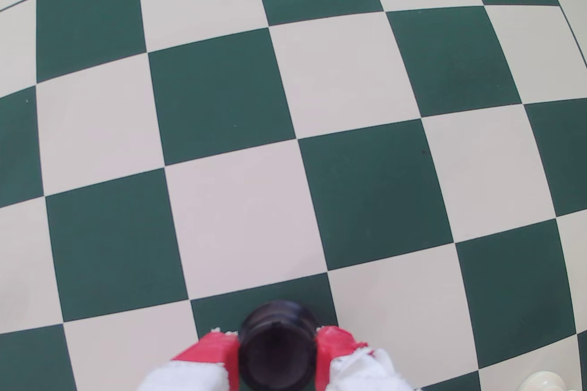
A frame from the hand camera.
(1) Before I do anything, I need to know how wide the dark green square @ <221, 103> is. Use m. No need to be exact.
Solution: 0.04 m
